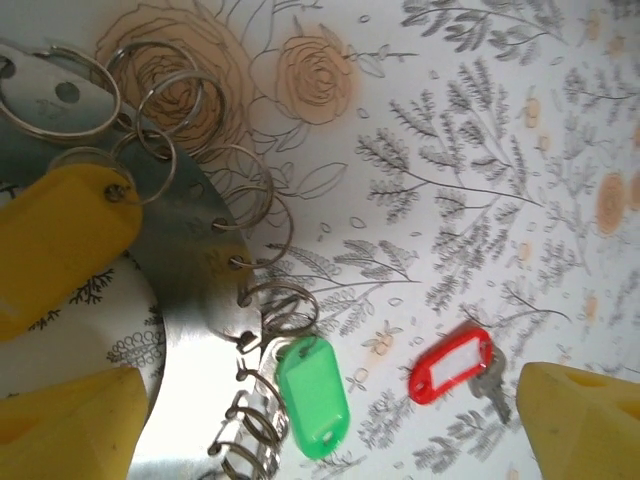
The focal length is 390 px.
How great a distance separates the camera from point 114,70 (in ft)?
0.300

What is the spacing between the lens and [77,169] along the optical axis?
8.3cm

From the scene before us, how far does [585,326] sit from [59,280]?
283 millimetres

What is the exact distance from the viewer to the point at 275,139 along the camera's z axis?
4.56 inches

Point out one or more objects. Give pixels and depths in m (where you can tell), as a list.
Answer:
- yellow tag (60, 240): 0.082 m
- red tag (450, 365): 0.173 m
- keyring (200, 260)
- green tag (312, 396): 0.130 m
- flowered table (480, 150): 0.168 m

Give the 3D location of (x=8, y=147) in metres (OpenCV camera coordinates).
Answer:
(-0.067, -0.020, 0.081)

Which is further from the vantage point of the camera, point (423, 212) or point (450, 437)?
point (450, 437)

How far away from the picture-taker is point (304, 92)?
0.390 feet

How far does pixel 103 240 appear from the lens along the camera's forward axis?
0.087 m

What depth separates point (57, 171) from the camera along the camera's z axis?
0.082m

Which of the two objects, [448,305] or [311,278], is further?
[448,305]

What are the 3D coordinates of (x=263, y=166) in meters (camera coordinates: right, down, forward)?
(-0.017, -0.021, 0.110)

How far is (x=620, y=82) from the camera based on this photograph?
22.9 cm

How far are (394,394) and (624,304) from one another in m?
0.223

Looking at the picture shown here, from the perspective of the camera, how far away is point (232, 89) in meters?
0.107

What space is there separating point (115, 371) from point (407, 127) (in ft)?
0.392

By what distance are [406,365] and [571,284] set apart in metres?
0.134

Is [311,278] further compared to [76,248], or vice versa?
[311,278]
